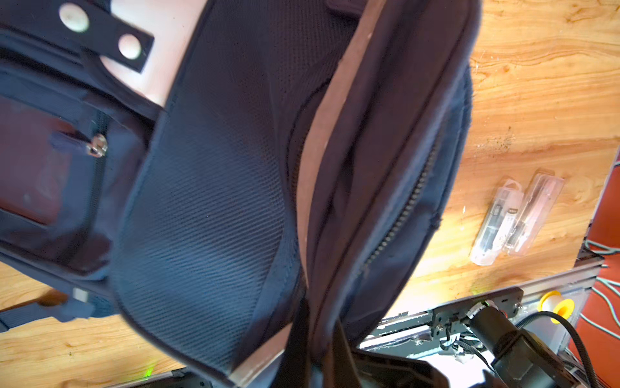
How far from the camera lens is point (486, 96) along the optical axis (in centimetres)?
29.5

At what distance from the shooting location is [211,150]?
0.131 m

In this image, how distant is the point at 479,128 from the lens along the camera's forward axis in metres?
0.309

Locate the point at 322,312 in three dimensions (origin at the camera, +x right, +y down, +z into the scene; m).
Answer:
(0.003, 0.039, 0.073)

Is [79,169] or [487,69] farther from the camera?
[487,69]

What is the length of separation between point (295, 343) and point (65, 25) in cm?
20.2

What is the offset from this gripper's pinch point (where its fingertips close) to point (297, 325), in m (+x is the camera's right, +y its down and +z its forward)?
(-0.005, -0.006, -0.018)

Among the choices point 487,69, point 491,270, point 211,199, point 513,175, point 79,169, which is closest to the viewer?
point 211,199

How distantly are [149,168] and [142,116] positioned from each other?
0.119 ft

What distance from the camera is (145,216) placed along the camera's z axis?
0.135 metres

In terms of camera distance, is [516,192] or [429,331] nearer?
[516,192]

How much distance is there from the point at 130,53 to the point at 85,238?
5.29 inches

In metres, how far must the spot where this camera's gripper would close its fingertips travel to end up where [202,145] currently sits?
0.108

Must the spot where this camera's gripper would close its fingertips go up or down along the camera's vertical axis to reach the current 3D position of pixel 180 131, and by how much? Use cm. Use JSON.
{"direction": "up", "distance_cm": 8.4}

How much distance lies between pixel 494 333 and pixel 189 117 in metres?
0.568

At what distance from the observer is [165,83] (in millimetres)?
140

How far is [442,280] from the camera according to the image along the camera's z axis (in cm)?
39.6

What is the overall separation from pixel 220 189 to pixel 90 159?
110mm

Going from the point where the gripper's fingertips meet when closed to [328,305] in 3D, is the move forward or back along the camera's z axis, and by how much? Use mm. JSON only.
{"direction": "back", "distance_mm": 22}

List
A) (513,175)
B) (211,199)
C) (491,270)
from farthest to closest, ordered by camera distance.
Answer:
(491,270) > (513,175) > (211,199)

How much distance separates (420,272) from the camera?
37.9 cm

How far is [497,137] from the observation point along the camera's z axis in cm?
32.1

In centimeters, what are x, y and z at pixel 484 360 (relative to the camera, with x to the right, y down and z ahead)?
(35.0, 33.1, 44.4)

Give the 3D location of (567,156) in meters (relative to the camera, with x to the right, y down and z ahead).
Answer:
(0.420, -0.049, 0.358)

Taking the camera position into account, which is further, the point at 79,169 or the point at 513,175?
the point at 513,175

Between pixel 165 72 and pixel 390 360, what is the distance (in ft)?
0.770

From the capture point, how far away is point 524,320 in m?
0.454
